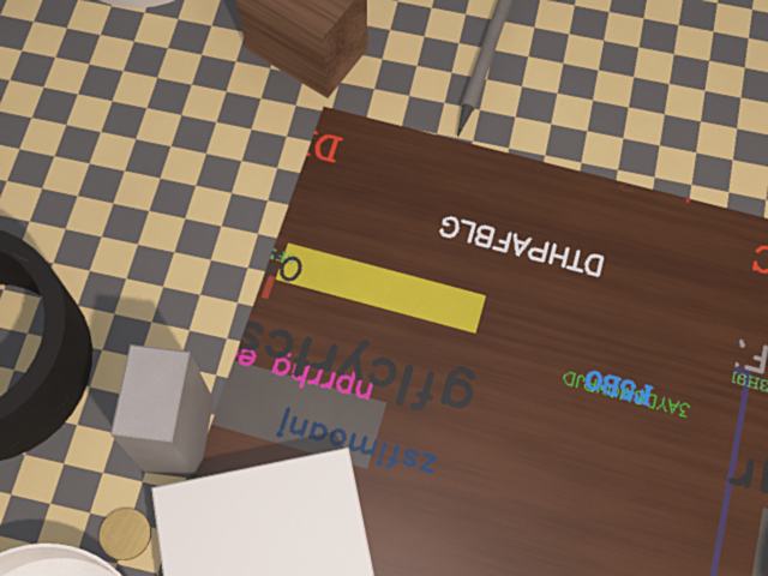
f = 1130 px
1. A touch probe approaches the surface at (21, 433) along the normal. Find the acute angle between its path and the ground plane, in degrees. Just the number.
0
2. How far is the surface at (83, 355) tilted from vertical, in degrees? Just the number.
0
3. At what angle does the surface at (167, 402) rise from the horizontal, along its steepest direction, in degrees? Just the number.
0
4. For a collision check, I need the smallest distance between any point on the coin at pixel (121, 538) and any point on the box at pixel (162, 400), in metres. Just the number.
0.016
